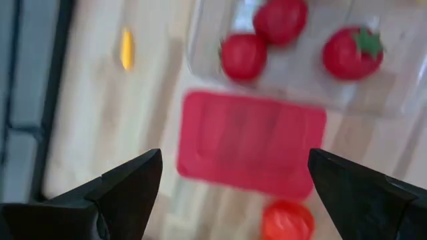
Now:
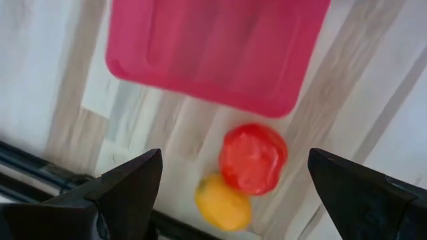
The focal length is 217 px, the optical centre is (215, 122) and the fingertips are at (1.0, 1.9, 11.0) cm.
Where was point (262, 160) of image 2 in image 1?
[294, 230]
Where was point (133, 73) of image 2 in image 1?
[191, 169]
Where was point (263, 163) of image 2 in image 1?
[295, 231]
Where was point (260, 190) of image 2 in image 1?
out of view
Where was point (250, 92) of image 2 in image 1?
[278, 173]
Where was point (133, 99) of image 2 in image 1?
[189, 182]
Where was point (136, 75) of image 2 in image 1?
[193, 169]
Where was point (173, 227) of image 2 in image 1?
out of view
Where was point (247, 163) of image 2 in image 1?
[282, 232]
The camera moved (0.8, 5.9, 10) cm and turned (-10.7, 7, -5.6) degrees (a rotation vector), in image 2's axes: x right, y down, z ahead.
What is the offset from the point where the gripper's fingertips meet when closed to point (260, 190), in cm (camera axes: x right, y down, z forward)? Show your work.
Match in image 1: out of view, so can't triangulate
Estimated depth ~ 24.0 cm
Right of the camera = (x - centre x) * depth / focal length = (260 - 215) * 24.0 / 217 = 5.0 cm
Down from the camera = (y - centre y) * depth / focal length = (190 - 122) * 24.0 / 217 = 7.5 cm
From the fingertips = (right, down, depth) - fingertips = (5.0, 7.5, 24.0) - (1.0, 1.9, 11.0) = (4.0, 5.6, 13.0) cm
Between the fingers? no
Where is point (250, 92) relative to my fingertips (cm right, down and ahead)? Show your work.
Match in image 1: (278, 173)
Lens distortion: small
Corrected for the turn = (278, 173) rotated by (10.7, -7, 5.6) degrees = (246, 135)
Parallax in y = 135 - 92 = 43 px
Pixels from centre = 135 - 122 = 13 px
Depth = (focal length * move down - pixels from centre * move ahead) / parallax = (217 * 5.9 - 13 * 10) / 43 = (1280.3 - 130) / 43 = 1150.3 / 43 = 26.8 cm
Right of the camera = (x - centre x) * depth / focal length = (250 - 215) * 26.8 / 217 = 4.3 cm
Down from the camera = (y - centre y) * depth / focal length = (92 - 122) * 26.8 / 217 = -3.7 cm
From the fingertips = (right, down, depth) - fingertips = (4.3, -3.7, 26.8) - (1.0, 1.9, 11.0) = (3.3, -5.6, 15.8) cm
Between the fingers? no
